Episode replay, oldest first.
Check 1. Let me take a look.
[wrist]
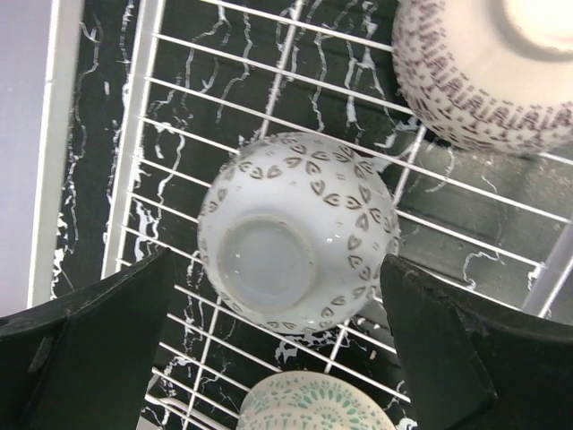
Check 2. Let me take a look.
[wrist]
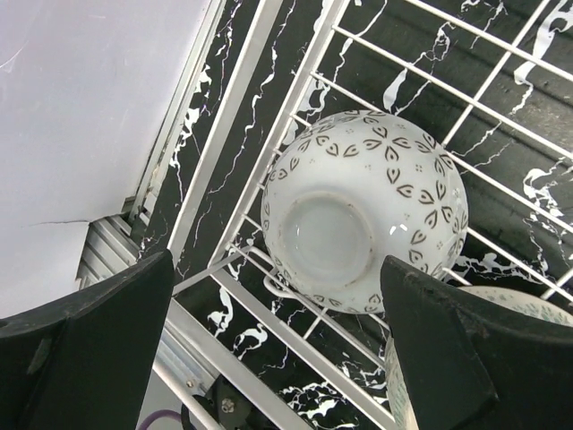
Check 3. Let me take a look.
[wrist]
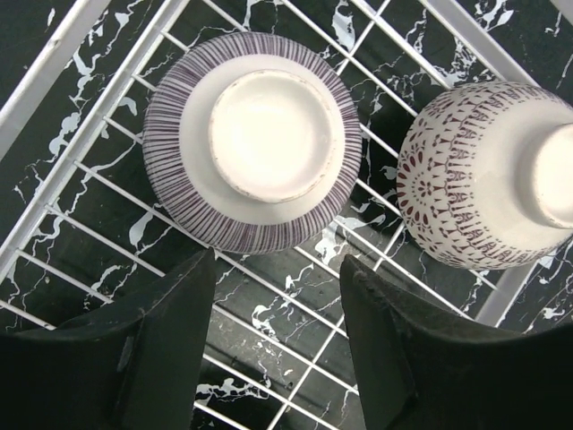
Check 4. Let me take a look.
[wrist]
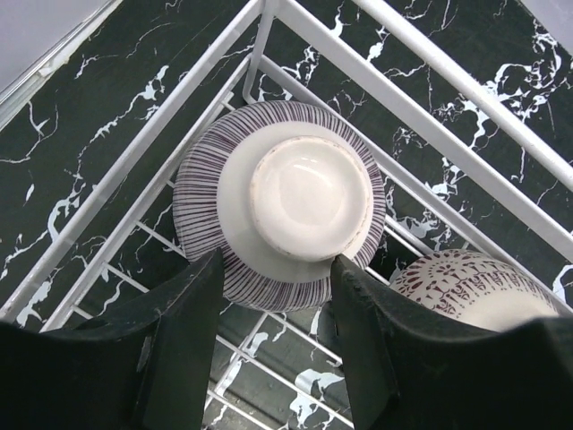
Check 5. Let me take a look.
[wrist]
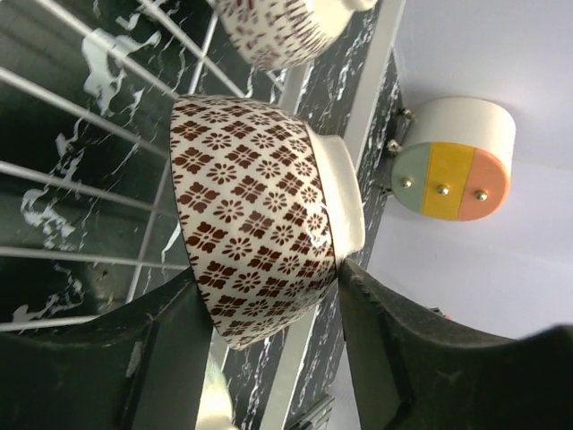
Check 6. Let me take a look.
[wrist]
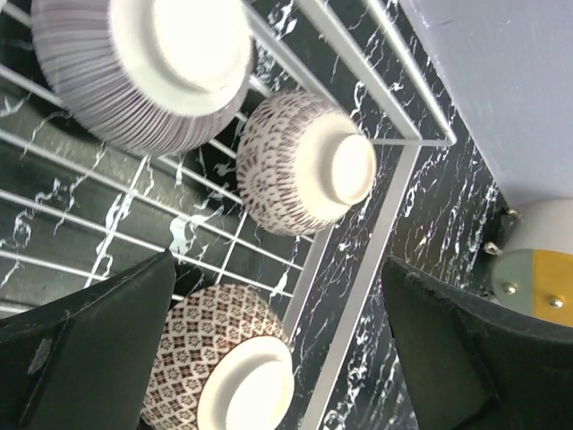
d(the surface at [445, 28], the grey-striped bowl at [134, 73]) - 0.433 meters.
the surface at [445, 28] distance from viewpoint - 0.438 meters.
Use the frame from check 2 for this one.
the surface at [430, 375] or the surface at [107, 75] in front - The surface at [430, 375].
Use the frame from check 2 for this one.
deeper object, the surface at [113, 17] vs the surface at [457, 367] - The surface at [113, 17].
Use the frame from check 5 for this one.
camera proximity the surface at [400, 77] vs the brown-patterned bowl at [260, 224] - The brown-patterned bowl at [260, 224].
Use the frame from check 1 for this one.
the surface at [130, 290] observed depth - 0.107 meters.
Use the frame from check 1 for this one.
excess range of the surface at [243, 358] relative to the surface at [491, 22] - 0.180 meters.
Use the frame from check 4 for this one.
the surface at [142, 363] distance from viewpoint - 0.064 meters.
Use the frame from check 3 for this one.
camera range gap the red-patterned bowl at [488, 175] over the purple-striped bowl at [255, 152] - 0.035 meters.
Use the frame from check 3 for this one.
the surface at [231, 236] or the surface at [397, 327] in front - The surface at [397, 327].
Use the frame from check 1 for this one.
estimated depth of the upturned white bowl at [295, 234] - 0.154 meters.
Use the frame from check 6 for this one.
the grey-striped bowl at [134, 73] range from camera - 0.151 meters.
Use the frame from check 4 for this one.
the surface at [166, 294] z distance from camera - 0.097 meters.
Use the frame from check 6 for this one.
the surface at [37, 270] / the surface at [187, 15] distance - 0.177 meters.
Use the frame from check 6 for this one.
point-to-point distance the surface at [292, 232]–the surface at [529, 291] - 0.674 meters.
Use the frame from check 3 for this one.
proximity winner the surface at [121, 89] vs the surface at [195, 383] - The surface at [195, 383].
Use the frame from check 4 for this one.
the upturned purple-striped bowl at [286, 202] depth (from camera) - 0.138 meters.
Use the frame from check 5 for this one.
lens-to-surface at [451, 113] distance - 0.733 meters.
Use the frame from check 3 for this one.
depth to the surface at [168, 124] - 0.142 meters.
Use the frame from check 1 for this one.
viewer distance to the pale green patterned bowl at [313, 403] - 0.206 meters.
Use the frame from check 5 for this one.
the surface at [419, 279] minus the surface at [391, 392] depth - 0.853 meters.
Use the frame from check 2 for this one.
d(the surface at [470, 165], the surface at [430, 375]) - 0.159 meters.
